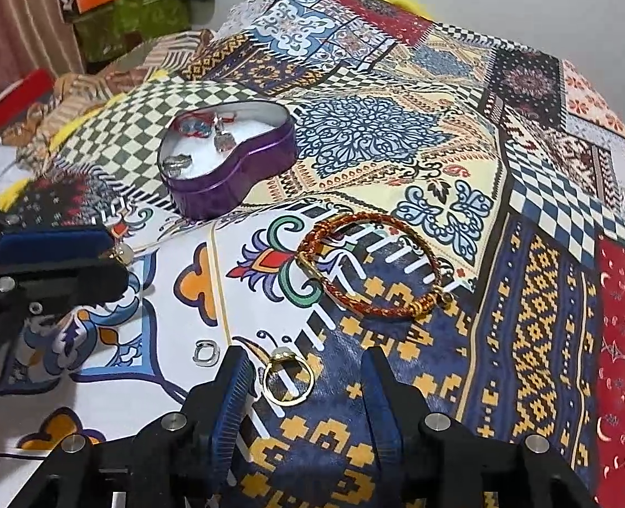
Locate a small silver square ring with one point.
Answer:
(206, 353)

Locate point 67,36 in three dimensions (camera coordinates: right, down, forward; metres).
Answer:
(-1.199, -1.116, 1.121)

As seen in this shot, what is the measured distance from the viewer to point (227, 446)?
0.077m

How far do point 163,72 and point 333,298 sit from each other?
0.577 m

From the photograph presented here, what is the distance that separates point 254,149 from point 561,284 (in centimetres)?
21.3

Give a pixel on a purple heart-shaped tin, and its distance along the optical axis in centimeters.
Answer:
[229, 184], 20.9 centimeters

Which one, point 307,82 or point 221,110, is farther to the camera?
point 307,82

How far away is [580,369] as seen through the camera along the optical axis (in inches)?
5.34

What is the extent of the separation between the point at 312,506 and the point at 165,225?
0.193m

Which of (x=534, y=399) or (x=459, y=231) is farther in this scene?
(x=459, y=231)

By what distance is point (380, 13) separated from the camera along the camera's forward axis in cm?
55.2

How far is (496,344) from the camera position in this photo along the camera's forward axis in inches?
5.57

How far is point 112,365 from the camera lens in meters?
0.113

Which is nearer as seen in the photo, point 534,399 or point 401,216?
point 534,399

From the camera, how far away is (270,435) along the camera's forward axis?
0.335 ft

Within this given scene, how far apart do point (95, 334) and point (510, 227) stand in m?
0.226

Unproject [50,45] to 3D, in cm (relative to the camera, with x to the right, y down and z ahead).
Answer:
(-127.9, -107.0, 107.9)

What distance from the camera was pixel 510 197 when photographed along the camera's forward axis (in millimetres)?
191

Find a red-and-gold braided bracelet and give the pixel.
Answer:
(367, 267)

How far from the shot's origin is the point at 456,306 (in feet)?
0.493
